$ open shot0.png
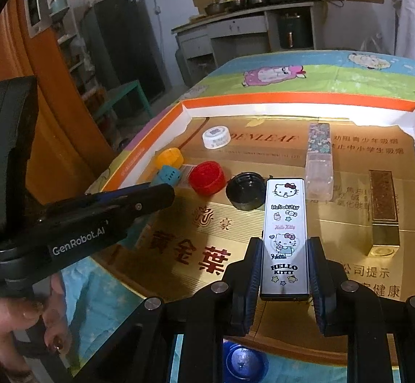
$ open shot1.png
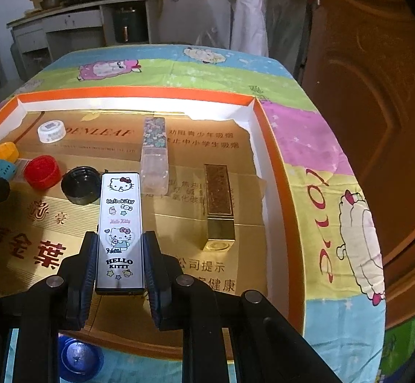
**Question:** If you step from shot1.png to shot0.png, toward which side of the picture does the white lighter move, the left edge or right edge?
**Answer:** Right edge

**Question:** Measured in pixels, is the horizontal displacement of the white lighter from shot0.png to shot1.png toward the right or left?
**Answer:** Left

